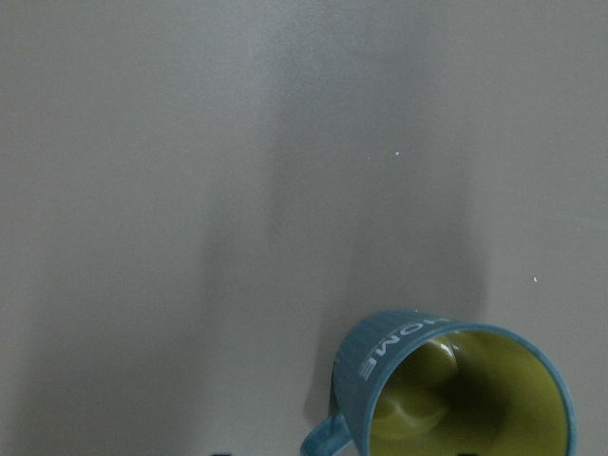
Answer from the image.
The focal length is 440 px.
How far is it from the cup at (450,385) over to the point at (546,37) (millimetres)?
240
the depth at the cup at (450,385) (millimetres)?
267
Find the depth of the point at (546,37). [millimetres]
298
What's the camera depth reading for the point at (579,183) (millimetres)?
291
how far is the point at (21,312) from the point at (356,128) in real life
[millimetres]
223
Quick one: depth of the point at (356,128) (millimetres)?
277
